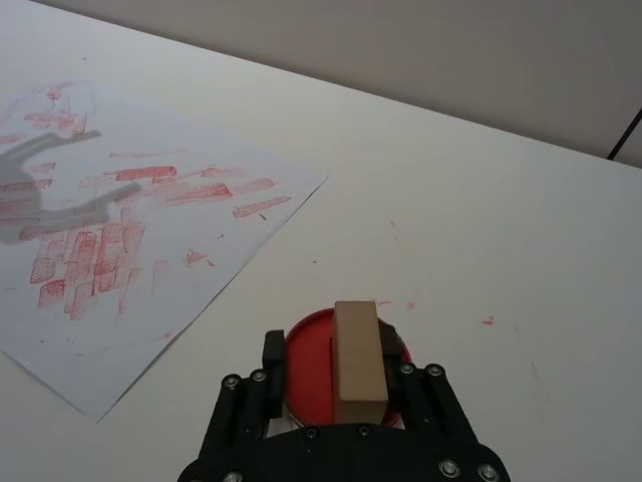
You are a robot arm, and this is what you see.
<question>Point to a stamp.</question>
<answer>(359,362)</answer>
